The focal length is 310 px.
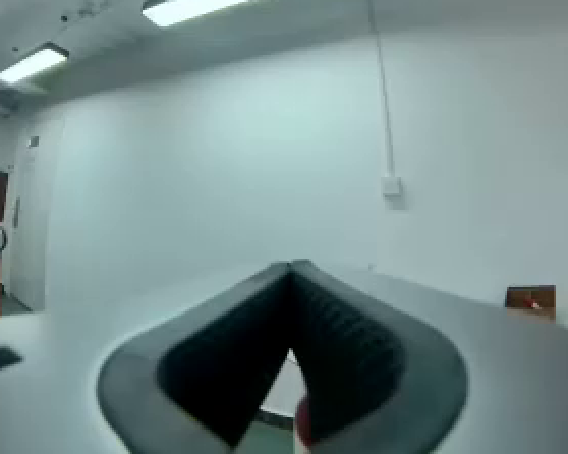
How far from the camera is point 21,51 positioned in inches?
87.11

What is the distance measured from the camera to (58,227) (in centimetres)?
257.1

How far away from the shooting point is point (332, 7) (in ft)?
4.931

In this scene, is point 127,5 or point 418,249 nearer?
point 418,249

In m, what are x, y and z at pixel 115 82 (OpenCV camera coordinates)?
(-1.527, -1.165, 2.288)

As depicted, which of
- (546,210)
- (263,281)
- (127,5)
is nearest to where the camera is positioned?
(263,281)

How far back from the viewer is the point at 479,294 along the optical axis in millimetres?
1333

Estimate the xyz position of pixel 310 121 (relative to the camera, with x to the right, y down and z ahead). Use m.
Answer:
(0.147, -0.567, 1.599)

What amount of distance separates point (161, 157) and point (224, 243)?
0.773 m

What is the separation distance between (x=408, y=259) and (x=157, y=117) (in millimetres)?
1880

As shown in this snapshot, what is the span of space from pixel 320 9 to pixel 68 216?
2706 millimetres

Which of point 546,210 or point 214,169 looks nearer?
point 546,210

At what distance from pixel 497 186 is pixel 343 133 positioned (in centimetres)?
80.4

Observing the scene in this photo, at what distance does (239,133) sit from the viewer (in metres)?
1.781

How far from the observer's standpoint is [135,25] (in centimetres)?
190.9

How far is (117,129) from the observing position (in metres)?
2.248

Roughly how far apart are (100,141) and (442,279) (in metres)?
2.633

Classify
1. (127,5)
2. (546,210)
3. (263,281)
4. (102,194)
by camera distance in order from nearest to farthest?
(263,281)
(546,210)
(127,5)
(102,194)

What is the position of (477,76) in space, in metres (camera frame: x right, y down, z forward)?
(0.981, -0.676, 1.234)

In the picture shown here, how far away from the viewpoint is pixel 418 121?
1.375 meters

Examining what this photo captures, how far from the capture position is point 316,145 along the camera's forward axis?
62.70 inches

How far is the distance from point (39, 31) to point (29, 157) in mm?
1549

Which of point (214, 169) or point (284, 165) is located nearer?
point (284, 165)
